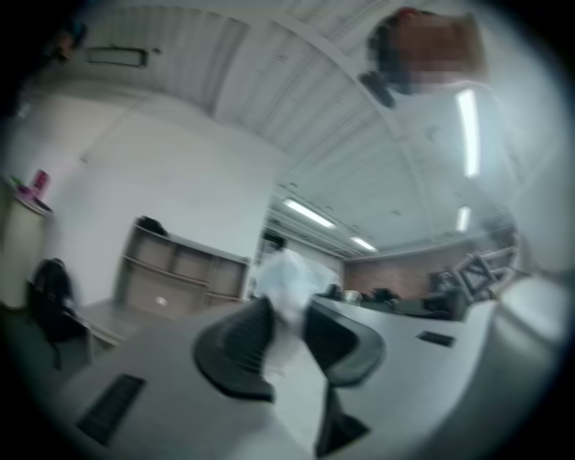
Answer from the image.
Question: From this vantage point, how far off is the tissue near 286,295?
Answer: 6.9 centimetres.

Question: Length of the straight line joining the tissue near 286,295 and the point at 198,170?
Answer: 142.9 centimetres.

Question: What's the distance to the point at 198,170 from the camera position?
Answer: 106.6 centimetres.

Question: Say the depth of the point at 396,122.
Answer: 95.8 centimetres.

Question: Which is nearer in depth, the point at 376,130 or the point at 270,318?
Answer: The point at 270,318.

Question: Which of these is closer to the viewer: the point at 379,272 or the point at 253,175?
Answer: The point at 253,175.

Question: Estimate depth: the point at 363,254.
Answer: 509.7 centimetres.

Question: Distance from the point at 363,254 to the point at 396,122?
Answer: 504.0 centimetres.

